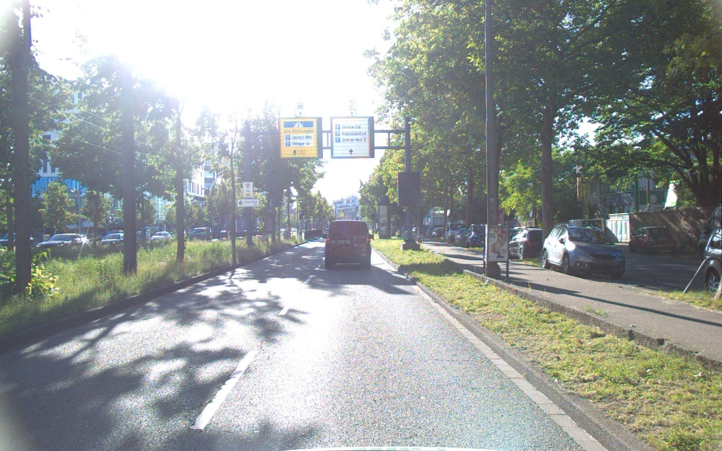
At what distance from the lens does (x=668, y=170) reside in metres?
42.1

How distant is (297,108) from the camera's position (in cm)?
3540

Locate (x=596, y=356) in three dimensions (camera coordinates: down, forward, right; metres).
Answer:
(1.34, 6.37, 2.41)

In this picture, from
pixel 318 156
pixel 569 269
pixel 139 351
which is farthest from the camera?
pixel 318 156

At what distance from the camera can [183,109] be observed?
1938 cm

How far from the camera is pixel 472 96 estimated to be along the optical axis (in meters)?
26.4

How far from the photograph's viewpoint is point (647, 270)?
72.5 ft

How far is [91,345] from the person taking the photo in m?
8.02

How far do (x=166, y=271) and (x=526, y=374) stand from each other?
13560mm

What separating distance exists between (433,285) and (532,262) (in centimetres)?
890

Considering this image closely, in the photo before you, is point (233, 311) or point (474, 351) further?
point (233, 311)

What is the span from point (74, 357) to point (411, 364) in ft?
13.1

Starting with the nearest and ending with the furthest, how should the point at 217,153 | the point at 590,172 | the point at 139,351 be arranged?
the point at 139,351, the point at 217,153, the point at 590,172

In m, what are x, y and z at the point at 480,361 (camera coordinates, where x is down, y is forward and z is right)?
(1.56, 7.10, 1.33)

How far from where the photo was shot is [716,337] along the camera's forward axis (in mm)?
7146

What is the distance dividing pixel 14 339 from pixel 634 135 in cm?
3517

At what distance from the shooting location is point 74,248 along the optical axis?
38.5 metres

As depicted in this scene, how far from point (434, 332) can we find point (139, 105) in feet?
42.8

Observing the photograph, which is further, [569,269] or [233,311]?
[569,269]

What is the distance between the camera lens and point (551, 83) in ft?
60.8

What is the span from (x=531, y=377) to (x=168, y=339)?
16.2ft

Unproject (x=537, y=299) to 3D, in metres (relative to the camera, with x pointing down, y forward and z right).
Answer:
(1.29, 10.54, 2.95)

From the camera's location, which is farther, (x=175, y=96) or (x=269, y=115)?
(x=269, y=115)
